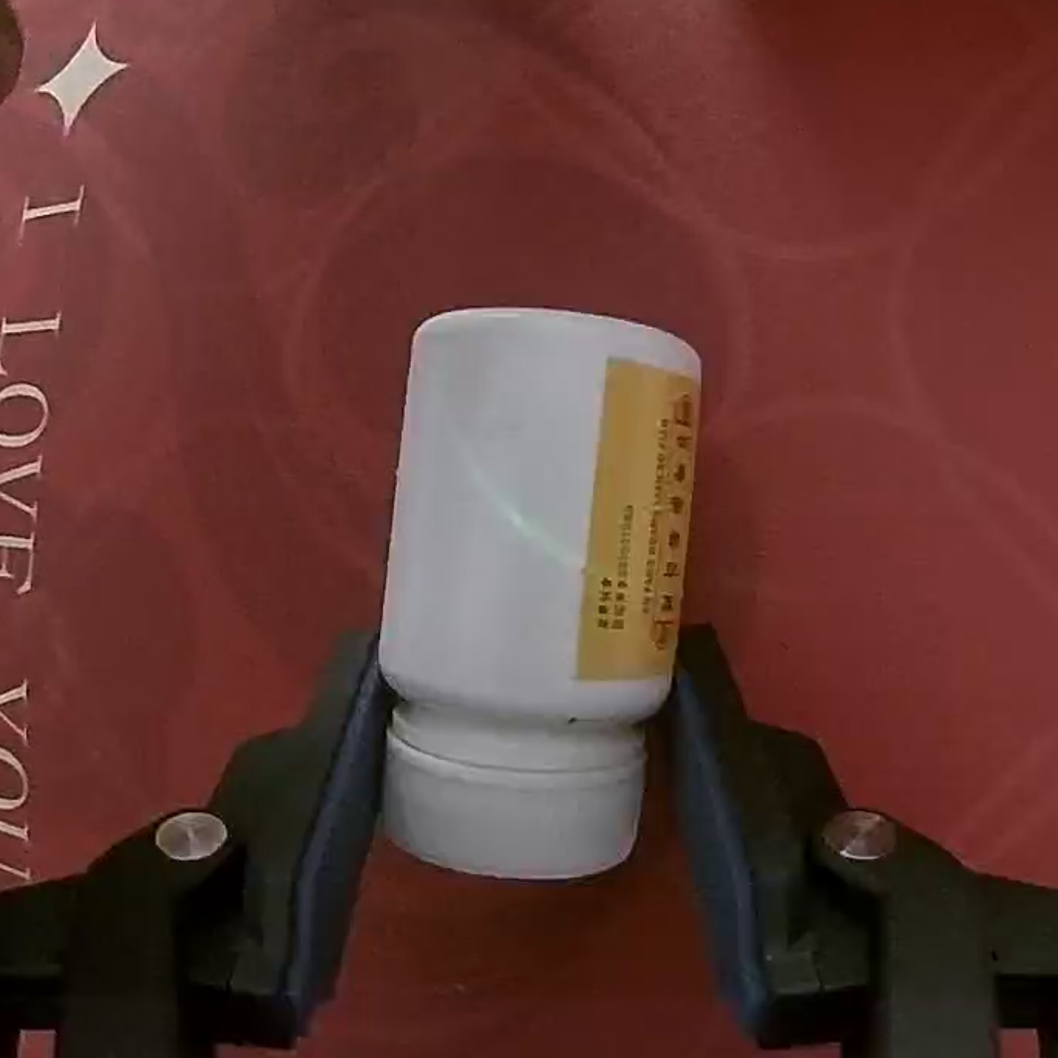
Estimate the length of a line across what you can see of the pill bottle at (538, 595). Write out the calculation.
Real size: about 3.2 cm
Endpoints: (385, 579), (680, 610)
Size in pixels = sqrt((680 - 385)^2 + (610 - 579)^2) = 297 px
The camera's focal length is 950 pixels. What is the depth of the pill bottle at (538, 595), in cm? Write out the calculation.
Depth = focal length * real size / size in pixels = 950 * 3.2 / 297 = 10.2 cm
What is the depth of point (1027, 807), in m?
0.111
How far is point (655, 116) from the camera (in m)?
0.144
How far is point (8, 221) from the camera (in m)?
0.180
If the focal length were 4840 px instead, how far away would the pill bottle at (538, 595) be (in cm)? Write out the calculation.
Depth = focal length * real size / size in pixels = 4840 * 3.2 / 297 = 52.1 cm
